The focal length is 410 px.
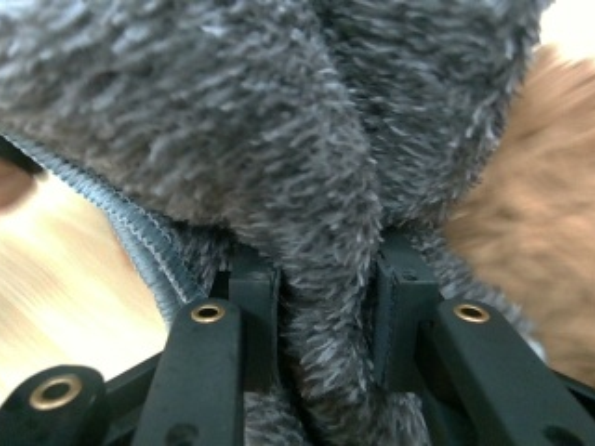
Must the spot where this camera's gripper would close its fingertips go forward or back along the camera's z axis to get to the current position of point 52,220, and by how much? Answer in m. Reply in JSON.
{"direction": "forward", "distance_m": 0.135}

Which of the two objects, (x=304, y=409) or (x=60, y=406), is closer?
(x=60, y=406)

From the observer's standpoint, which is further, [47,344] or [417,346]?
[47,344]

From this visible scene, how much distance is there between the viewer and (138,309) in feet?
0.69

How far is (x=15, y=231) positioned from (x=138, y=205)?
0.734 feet

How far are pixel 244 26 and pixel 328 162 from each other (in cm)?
2.6

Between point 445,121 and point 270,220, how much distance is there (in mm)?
39

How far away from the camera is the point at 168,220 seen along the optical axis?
0.269 feet

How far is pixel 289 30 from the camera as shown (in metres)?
0.06

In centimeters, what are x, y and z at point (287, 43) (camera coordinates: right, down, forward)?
(-0.2, -2.8, 6.4)

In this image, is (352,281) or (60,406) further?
(352,281)

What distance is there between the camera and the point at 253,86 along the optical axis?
0.204 feet

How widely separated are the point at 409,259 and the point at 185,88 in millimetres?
52

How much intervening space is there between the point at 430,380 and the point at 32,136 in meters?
0.08

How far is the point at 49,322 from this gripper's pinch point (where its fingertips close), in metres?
0.17

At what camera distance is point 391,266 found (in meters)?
0.08

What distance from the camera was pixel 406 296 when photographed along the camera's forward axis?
0.245 ft

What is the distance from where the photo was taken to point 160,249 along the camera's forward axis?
0.272 feet

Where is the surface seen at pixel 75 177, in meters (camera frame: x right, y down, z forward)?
(-0.040, -0.008, 0.071)

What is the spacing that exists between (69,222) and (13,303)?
56 mm

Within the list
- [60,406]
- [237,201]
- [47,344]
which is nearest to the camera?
[60,406]

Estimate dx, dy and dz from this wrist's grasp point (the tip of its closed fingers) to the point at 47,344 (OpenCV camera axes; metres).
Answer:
(-0.133, 0.057, 0.090)

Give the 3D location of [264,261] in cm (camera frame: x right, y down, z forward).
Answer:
(-0.6, 0.8, 8.0)

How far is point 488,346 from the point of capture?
0.06 m

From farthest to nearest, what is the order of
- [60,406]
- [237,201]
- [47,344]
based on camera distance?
[47,344] > [237,201] > [60,406]

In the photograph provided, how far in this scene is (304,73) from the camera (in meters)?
0.07

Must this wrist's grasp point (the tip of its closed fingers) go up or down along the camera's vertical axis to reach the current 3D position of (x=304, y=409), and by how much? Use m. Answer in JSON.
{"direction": "down", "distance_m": 0.033}
